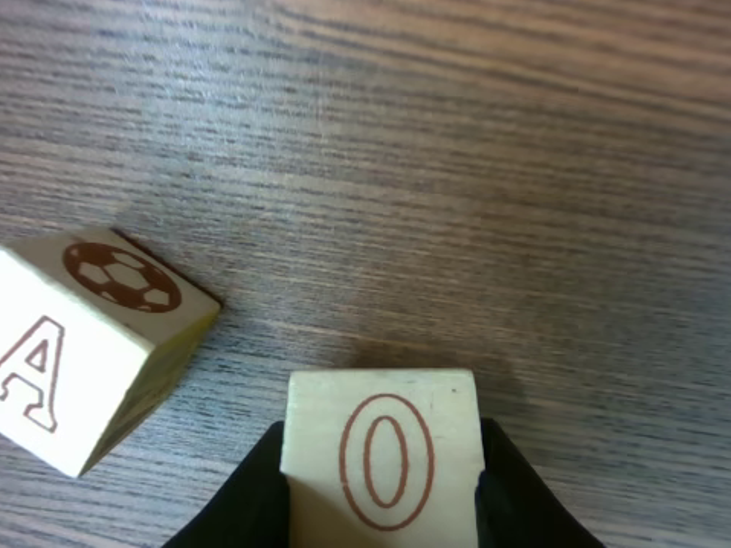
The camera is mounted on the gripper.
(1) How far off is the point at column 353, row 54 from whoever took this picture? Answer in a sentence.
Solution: The z-distance from the camera to the point at column 353, row 54 is 97 mm.
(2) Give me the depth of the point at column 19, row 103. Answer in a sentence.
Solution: The distance between the lens and the point at column 19, row 103 is 106 mm.
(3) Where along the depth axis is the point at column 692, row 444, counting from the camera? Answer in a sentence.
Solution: The point at column 692, row 444 has a depth from the camera of 103 mm.
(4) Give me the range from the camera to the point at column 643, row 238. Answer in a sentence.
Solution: Relative to the camera, the point at column 643, row 238 sits at a depth of 97 mm.
